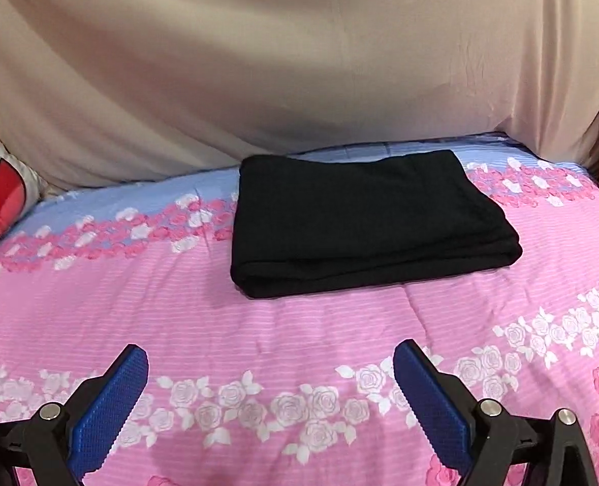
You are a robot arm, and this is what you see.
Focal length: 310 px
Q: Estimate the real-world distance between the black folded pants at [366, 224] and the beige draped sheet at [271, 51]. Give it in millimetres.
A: 239 millimetres
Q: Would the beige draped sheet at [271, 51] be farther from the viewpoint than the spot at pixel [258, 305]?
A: yes
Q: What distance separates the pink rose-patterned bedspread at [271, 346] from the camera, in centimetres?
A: 25.0 centimetres
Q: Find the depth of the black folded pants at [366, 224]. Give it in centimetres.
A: 29.9 centimetres
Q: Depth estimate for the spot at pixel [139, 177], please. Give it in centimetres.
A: 51.2 centimetres
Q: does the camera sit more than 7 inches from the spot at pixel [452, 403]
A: no
